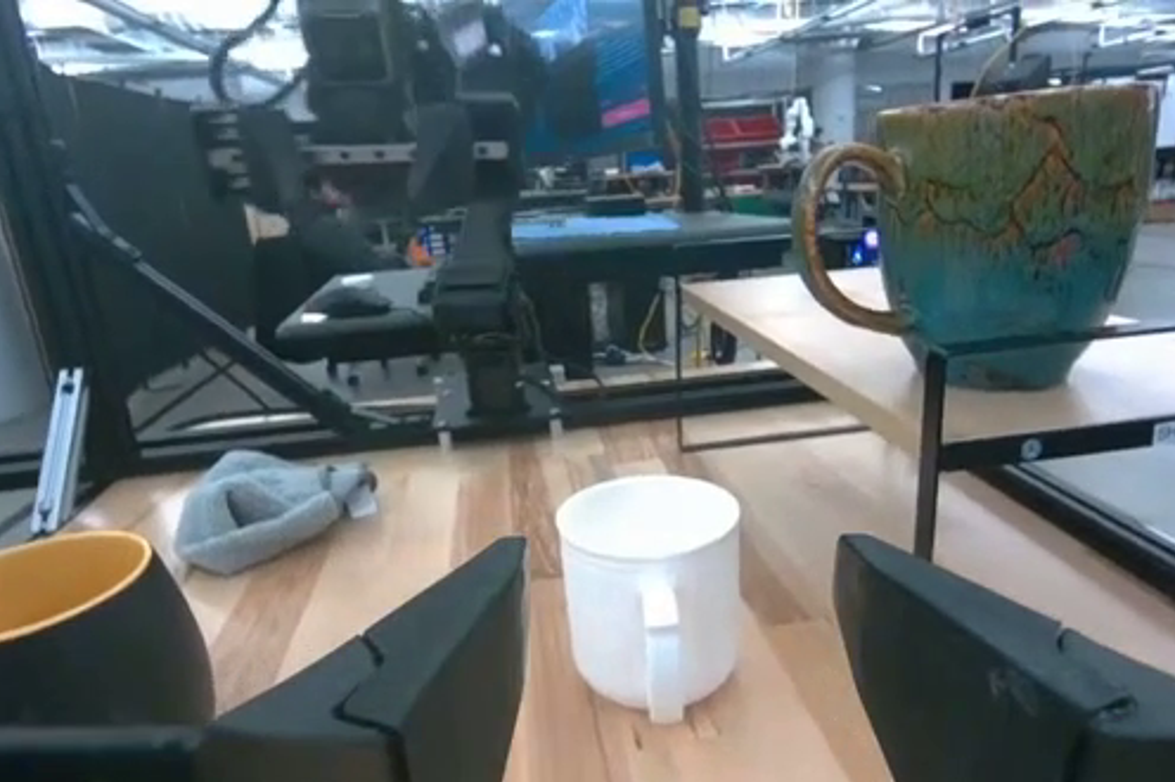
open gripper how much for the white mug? about 8.1 centimeters
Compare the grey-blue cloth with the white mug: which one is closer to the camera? the white mug
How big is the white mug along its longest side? about 12.2 centimeters
